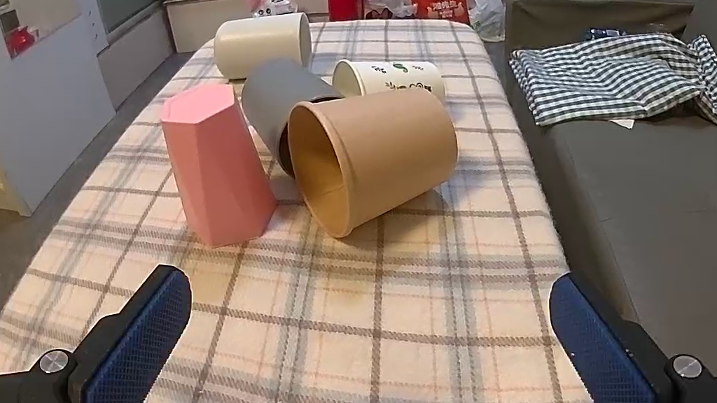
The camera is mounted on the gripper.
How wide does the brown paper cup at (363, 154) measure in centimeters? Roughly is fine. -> 7
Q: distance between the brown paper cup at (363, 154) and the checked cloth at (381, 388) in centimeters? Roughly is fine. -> 13
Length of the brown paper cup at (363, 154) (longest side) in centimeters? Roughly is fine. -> 12
